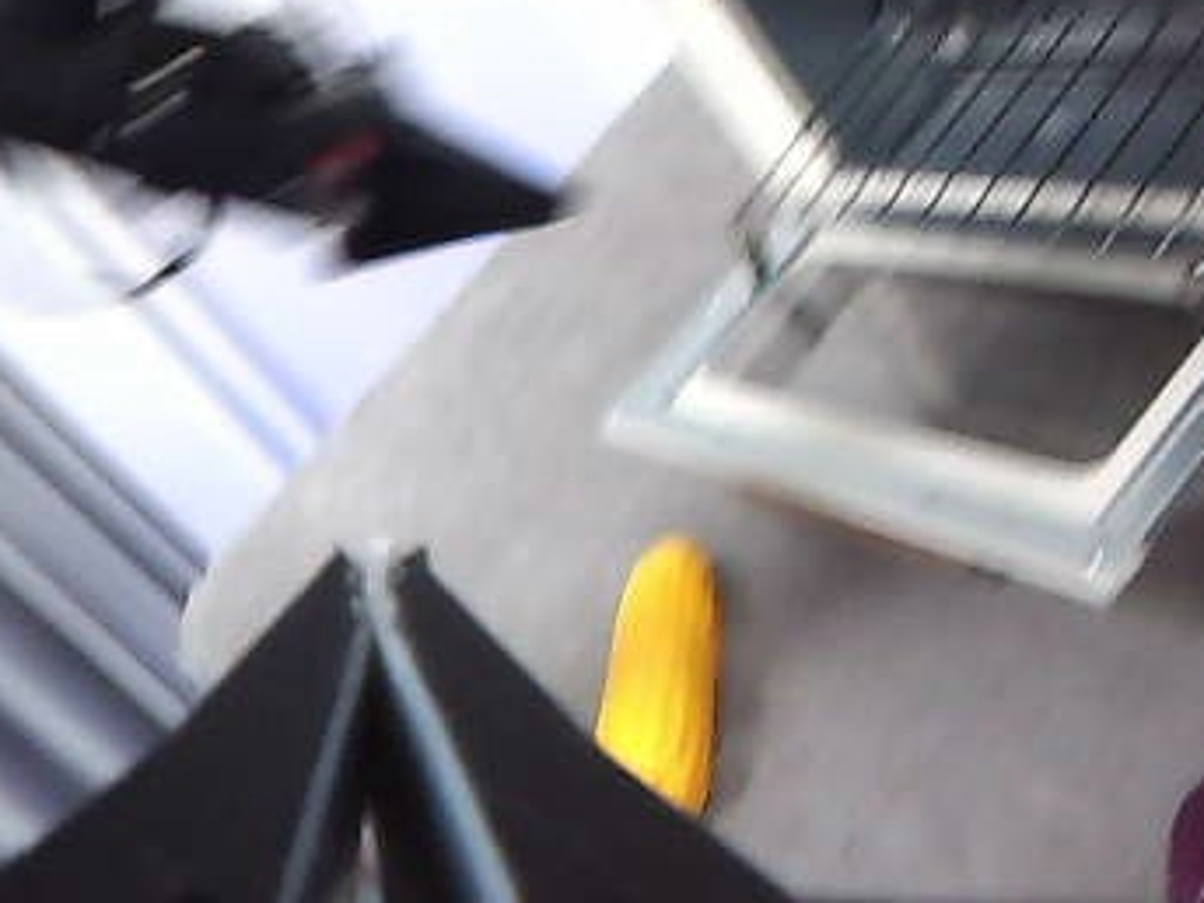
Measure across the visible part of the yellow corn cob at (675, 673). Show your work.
Physical size ≈ 4.2 cm
Edge pixels: (609, 667), (714, 678)
Apparent size = √((714 − 609)² + (678 − 667)²) = 106 px
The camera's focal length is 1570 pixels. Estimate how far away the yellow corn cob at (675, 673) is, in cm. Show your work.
Distance from the camera = focal length × physical size / apparent size = 1570 × 4.2 / 106 = 62.2 cm
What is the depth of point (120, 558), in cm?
165.7
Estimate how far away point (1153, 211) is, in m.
0.630
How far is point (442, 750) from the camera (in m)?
0.095
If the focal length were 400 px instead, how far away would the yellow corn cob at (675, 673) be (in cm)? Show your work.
Distance from the camera = focal length × physical size / apparent size = 400 × 4.2 / 106 = 15.8 cm
